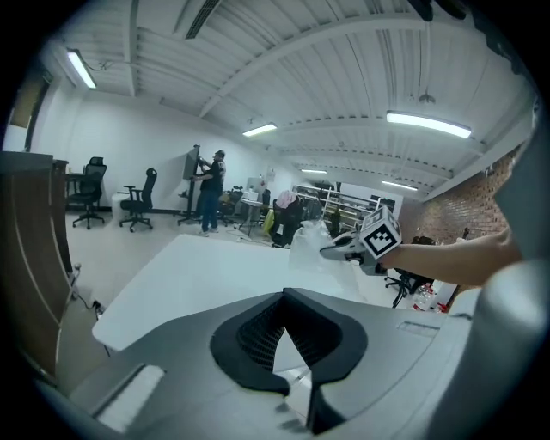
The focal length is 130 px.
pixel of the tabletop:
<188, 275>
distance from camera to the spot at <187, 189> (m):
3.0
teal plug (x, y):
no teal plug in this image
